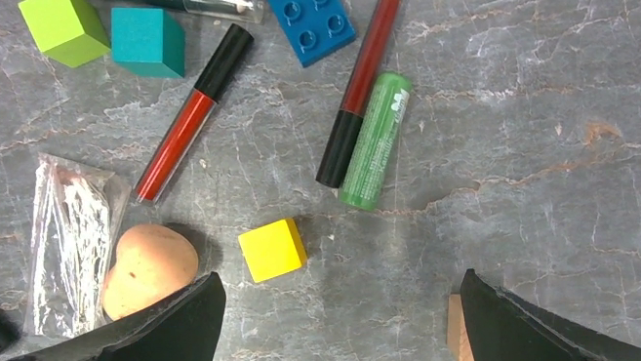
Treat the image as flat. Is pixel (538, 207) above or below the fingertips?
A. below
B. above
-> B
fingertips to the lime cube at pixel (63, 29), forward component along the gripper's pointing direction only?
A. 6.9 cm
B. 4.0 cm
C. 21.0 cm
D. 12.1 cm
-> D
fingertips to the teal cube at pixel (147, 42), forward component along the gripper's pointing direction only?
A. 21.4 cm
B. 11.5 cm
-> B
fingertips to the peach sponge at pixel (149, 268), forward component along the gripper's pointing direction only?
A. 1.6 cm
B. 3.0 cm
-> B
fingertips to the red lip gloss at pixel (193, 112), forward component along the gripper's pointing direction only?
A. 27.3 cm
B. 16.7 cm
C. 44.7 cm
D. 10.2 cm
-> D
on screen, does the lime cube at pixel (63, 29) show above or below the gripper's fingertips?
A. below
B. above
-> B
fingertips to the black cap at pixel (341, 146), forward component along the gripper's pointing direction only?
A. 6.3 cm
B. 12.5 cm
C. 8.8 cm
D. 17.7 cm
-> C
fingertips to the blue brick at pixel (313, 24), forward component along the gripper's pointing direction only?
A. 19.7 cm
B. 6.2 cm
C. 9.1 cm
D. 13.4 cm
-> D
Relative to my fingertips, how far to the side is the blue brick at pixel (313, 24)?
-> 1.5 cm to the left
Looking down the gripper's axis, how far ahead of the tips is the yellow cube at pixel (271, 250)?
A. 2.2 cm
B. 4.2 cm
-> B
